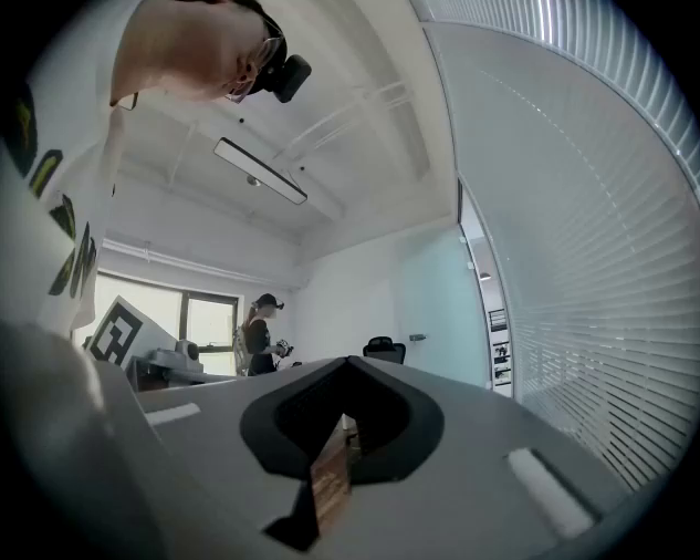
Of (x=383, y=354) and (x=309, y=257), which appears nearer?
(x=383, y=354)

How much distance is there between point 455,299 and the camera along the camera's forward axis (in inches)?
72.09

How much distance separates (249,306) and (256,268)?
0.685 metres

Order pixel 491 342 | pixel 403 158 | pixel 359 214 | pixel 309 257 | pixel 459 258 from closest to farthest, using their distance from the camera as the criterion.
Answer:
1. pixel 491 342
2. pixel 459 258
3. pixel 403 158
4. pixel 359 214
5. pixel 309 257

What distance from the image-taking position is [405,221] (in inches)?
93.60

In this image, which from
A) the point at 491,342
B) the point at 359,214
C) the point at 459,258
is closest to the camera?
the point at 491,342

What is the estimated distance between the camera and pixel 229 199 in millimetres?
2366

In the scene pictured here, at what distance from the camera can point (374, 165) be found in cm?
231.4

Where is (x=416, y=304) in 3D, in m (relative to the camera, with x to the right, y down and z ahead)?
(0.863, 0.327, 2.070)

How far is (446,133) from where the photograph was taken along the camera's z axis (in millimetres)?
916

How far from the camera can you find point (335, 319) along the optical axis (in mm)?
2712

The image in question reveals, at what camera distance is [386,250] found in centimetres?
244.2

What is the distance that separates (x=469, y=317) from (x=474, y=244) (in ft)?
3.962

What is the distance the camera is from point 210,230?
7.085ft

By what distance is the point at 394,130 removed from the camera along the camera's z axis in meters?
1.710

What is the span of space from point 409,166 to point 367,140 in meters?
0.827

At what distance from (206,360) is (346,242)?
3130 millimetres

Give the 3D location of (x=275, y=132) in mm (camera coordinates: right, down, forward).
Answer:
(-918, -1823, 1535)

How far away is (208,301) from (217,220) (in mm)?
1367

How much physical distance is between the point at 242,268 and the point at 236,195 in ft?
4.265

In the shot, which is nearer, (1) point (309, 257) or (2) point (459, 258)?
(2) point (459, 258)

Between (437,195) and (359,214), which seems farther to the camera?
(359,214)

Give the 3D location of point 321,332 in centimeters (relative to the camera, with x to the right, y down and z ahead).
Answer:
(-50.2, 92.0, 281.7)
